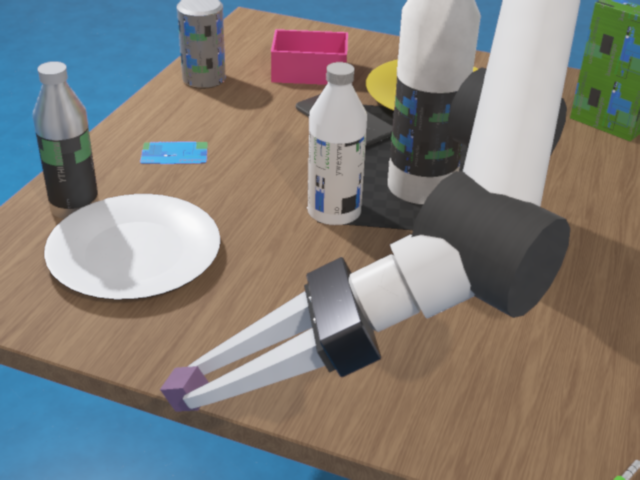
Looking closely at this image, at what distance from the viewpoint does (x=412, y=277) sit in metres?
0.683

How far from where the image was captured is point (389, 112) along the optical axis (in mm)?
1315

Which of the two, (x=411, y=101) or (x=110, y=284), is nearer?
(x=110, y=284)

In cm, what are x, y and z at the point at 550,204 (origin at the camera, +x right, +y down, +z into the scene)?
(29.0, -4.5, 113.8)

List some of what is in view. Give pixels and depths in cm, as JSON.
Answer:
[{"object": "cube", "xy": [183, 386], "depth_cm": 71.7}, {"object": "card", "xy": [174, 153], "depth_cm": 121.0}]

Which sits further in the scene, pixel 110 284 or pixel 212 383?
pixel 110 284

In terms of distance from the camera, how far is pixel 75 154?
103.8cm

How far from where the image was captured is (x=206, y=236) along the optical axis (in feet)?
3.425

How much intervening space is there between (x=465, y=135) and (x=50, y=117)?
45.7cm

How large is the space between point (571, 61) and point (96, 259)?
7.485 feet

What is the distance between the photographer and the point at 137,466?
1.591m

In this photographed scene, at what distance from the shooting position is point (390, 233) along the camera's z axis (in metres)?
1.080

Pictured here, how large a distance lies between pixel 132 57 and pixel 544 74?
232.8 centimetres

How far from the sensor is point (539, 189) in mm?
707

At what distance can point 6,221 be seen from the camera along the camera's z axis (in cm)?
107.9

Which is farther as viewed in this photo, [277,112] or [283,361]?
[277,112]

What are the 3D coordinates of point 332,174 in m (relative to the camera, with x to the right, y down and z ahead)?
(0.014, -0.076, 1.047)

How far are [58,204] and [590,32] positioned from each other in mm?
738
